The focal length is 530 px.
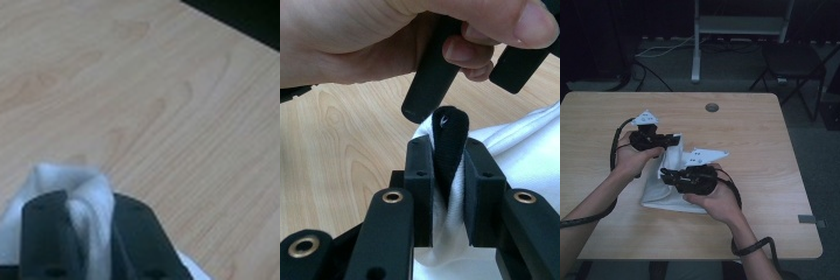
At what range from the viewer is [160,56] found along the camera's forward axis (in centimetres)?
38.7

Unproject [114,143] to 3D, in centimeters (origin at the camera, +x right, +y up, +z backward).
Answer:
(-1.5, -0.2, -29.9)

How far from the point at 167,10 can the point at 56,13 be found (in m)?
0.098

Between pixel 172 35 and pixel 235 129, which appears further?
pixel 172 35

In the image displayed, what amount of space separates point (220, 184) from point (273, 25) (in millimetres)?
253

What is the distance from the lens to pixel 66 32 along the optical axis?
1.234 feet

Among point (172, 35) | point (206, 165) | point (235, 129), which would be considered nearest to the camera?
point (206, 165)

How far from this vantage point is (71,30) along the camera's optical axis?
38.2 centimetres

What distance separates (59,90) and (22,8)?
100mm

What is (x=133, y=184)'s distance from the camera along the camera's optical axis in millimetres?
277

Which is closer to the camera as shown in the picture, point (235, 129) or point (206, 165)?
point (206, 165)

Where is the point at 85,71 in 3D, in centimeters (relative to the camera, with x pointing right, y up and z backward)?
(-3.6, 4.4, -34.6)

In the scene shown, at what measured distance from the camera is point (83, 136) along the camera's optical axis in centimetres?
29.5

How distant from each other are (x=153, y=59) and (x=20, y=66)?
0.324 feet

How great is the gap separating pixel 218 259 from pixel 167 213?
33 mm

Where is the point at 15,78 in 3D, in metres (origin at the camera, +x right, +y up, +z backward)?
(-0.076, 0.038, -0.318)

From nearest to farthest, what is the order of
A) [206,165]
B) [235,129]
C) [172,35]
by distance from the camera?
[206,165] → [235,129] → [172,35]

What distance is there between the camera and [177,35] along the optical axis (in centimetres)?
42.0

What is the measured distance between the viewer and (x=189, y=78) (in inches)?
14.77

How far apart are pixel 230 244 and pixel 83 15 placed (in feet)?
0.714

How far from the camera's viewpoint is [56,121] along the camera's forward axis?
298mm

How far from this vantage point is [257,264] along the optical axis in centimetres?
26.1
